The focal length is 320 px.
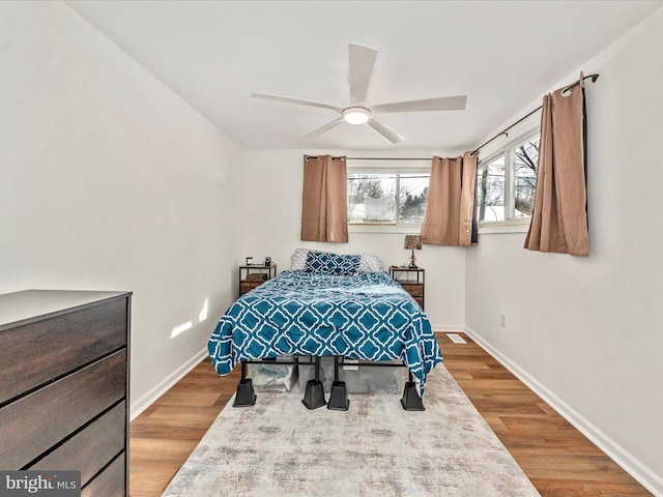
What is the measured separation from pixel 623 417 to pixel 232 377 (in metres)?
2.61

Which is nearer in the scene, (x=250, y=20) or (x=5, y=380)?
(x=5, y=380)

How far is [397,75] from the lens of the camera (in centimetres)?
227

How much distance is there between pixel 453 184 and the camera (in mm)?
4066

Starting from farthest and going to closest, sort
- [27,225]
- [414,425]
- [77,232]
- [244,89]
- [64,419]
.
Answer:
[244,89]
[414,425]
[77,232]
[27,225]
[64,419]

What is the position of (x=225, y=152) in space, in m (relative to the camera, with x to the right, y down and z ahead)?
(-1.22, -1.10, 3.70)

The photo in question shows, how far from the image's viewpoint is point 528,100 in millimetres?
2682

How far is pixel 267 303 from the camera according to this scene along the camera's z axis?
219 centimetres

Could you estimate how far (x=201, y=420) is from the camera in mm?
2064

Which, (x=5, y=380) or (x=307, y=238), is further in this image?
(x=307, y=238)

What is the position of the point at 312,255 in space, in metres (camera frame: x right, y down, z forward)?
(-0.24, 0.08, 3.96)

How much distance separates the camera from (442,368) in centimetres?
294

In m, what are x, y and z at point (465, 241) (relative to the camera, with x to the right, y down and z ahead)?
(1.62, -0.08, 3.87)

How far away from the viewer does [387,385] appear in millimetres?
2443

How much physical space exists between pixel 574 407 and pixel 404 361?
111 cm

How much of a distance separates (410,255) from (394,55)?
2.63 meters

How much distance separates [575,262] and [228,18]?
8.43ft

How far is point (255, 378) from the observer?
2479 millimetres

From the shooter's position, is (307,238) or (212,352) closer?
(212,352)

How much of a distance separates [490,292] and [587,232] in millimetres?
1578

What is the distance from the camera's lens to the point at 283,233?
4316 millimetres

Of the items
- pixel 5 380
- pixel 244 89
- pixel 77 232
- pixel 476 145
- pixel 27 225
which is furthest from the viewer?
pixel 476 145

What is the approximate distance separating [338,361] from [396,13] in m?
2.17
